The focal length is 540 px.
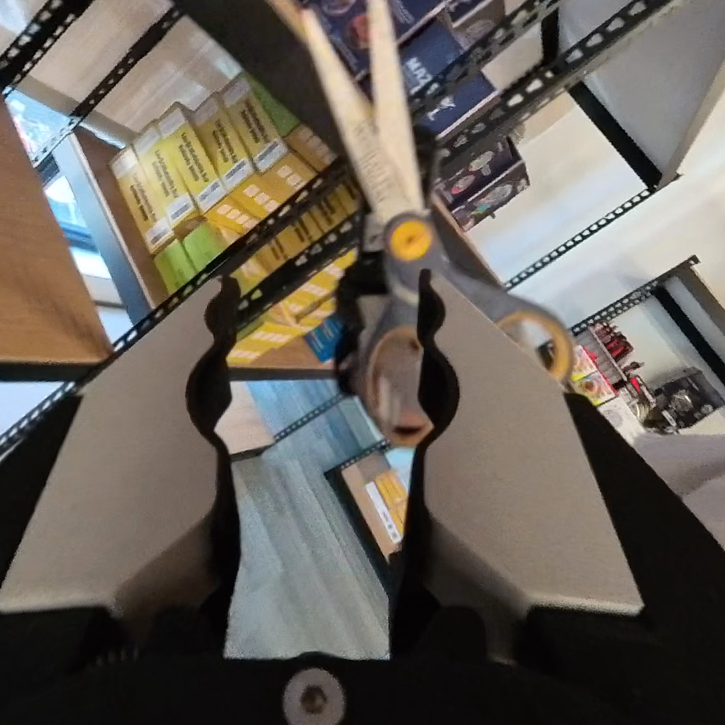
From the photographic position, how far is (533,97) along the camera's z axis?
0.74 m

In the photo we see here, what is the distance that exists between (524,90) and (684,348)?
234.4cm

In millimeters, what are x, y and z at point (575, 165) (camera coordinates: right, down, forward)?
(1101, -1045, 2810)

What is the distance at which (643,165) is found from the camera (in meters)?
1.77

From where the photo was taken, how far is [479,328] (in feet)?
0.36

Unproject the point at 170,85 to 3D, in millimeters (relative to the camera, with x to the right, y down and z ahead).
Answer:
(-429, -624, 1137)

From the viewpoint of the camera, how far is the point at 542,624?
6.4 cm

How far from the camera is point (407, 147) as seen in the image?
0.657 feet

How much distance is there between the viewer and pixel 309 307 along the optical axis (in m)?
1.31

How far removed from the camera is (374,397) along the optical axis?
27.1 centimetres

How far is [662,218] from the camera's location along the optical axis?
106.70 inches

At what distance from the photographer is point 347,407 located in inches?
131.49

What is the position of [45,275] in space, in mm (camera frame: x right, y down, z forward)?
(-475, -134, 772)
